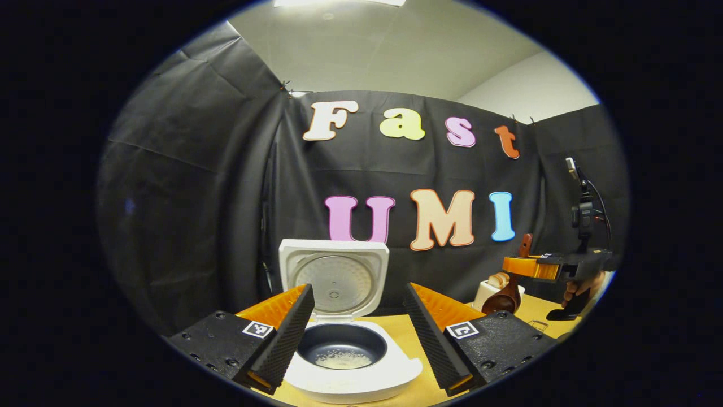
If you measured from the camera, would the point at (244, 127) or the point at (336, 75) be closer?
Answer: The point at (244, 127).
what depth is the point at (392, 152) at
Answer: 0.79 m.
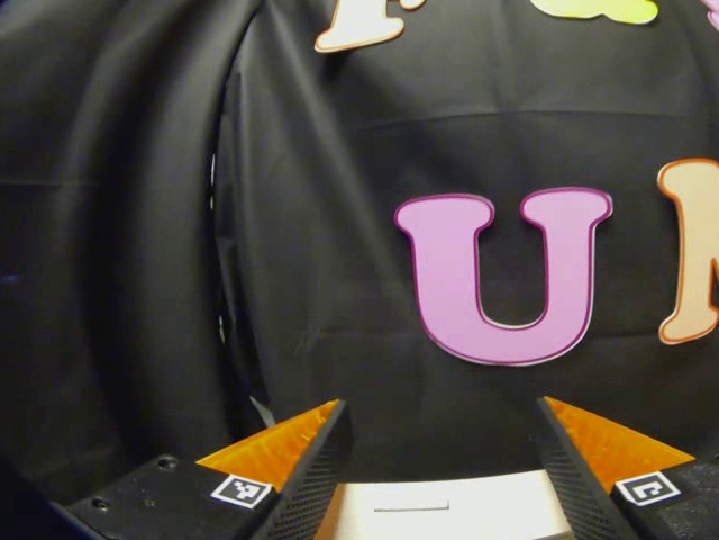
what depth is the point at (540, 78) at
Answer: 0.39 m.
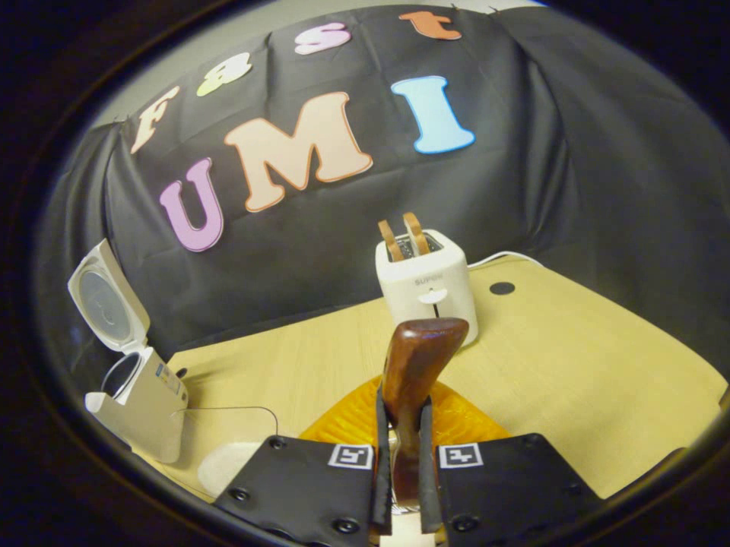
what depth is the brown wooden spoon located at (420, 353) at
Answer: 0.08 m.
